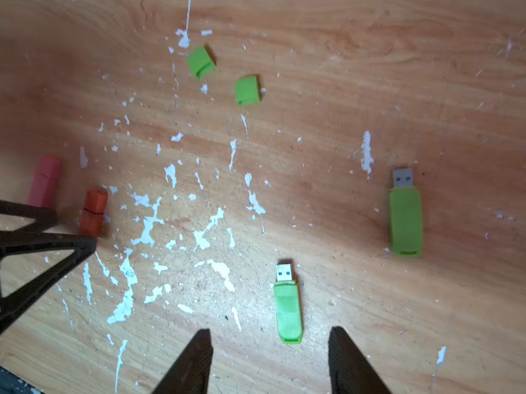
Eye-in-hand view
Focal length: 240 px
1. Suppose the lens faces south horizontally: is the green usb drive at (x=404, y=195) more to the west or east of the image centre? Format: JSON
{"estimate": "west"}
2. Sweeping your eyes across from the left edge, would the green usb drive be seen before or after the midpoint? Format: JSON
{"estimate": "after"}
